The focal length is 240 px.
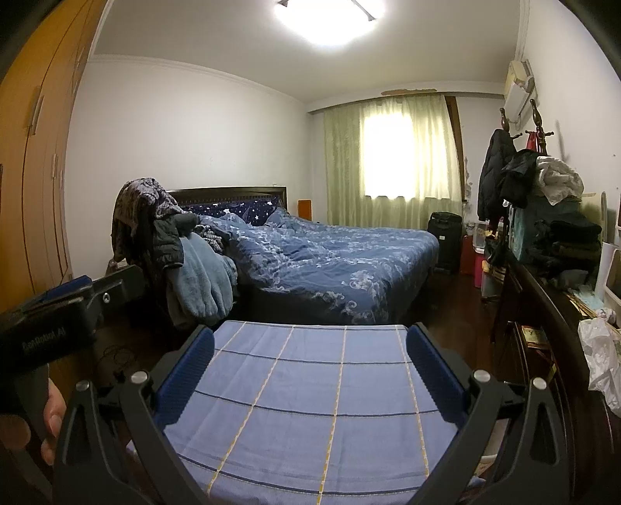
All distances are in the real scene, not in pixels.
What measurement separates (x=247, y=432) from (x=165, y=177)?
235.8 cm

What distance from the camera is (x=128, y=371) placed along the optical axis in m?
1.003

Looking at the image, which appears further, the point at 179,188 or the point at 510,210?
the point at 179,188

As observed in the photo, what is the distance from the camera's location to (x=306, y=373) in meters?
0.496

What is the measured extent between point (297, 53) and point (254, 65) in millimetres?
566

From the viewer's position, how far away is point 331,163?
11.966ft

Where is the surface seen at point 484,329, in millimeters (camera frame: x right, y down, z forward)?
(1299, 532, 1385)

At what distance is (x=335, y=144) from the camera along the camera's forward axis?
3531 mm

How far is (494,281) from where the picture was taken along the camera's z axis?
170.2 cm

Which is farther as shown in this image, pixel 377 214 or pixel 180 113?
pixel 377 214

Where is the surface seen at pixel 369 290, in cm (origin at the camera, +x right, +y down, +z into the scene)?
(21.0, 11.8, 84.5)

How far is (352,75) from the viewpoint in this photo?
245.1cm

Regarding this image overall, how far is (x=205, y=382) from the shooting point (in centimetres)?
44.6

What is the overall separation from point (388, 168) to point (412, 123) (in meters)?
0.774

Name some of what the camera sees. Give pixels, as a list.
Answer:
- crumpled white plastic bag (599, 361)
- dresser (543, 311)
- wardrobe (35, 155)

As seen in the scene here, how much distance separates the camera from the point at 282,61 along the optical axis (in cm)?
207.2

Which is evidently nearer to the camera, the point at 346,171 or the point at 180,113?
the point at 180,113

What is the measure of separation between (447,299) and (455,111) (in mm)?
2527
